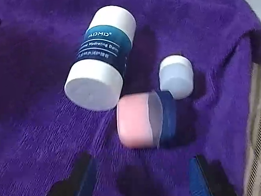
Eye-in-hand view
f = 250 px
The blue lid seen at <168, 117> has a depth from the camera of 143 mm.
The width of the small white jar seen at <177, 76> is 23 mm.
The distance separating the small white jar seen at <177, 76> and the towel seen at <18, 114> is roughly 118 mm.
The z-distance from the camera to the small white jar seen at <177, 76> is 158 mm.
Relative to the camera, the towel seen at <18, 114> sits at a depth of 166 mm.
